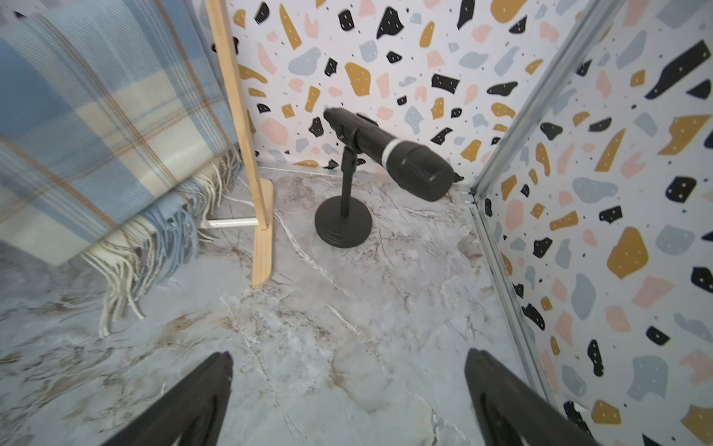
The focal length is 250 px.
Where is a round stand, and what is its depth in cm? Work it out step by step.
Pixel: (345, 233)
Endpoints: (315, 218), (371, 225)
Span in the image = √((371 − 315)² + (225 − 218)²) = 56 px
Actual span ≈ 10.5 cm
Depth = focal length × actual span / span in the image = 250 × 10.5 / 56 = 46.9 cm
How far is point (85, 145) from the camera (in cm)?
28.8
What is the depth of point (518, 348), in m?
0.39
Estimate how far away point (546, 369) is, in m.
0.41
